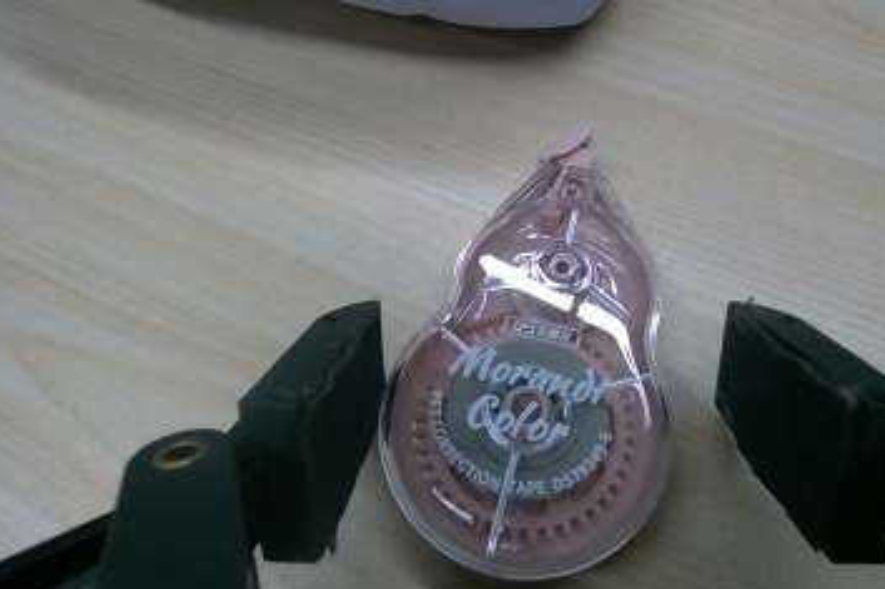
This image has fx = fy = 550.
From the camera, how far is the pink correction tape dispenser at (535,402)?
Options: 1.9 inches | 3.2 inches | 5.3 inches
3.2 inches
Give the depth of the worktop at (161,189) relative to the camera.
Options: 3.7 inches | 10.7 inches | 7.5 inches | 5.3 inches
5.3 inches
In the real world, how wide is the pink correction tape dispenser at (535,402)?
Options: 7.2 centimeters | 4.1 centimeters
4.1 centimeters
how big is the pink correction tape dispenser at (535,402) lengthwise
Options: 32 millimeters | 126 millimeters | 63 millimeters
63 millimeters
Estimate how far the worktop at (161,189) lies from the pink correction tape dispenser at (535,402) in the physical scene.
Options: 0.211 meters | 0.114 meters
0.114 meters
